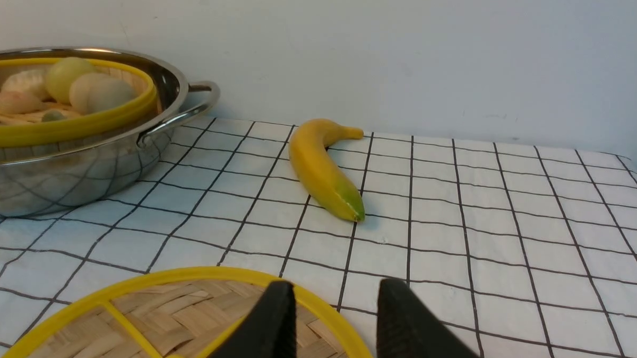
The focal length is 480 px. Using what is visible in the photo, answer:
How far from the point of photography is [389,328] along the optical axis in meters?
0.103

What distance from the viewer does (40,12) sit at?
0.570m

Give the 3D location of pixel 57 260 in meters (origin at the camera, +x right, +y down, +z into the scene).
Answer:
(-0.206, 0.065, 0.381)

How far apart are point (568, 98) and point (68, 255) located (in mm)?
533

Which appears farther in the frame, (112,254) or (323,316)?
(112,254)

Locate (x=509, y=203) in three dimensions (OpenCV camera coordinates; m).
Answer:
(0.189, 0.024, 0.476)

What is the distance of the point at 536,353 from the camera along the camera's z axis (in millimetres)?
320

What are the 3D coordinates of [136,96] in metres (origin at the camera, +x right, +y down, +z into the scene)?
(-0.185, -0.084, 0.497)

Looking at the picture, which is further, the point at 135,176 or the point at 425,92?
the point at 425,92

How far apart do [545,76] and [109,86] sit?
18.21 inches

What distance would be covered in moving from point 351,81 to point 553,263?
0.295 m

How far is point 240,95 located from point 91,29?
18.7 cm

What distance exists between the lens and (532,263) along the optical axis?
1.309 ft

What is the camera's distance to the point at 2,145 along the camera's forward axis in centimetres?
37.7

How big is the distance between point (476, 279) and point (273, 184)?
21.5cm

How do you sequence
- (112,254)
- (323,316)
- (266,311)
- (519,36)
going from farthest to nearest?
(519,36) → (112,254) → (323,316) → (266,311)

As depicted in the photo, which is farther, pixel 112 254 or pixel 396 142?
pixel 396 142

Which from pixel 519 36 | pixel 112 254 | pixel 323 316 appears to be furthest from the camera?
pixel 519 36

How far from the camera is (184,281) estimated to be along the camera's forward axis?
0.343 metres

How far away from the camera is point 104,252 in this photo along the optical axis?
39.2 centimetres

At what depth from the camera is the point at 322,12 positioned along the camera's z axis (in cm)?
52.9

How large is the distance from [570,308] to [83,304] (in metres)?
0.347

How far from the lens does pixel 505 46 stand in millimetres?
526
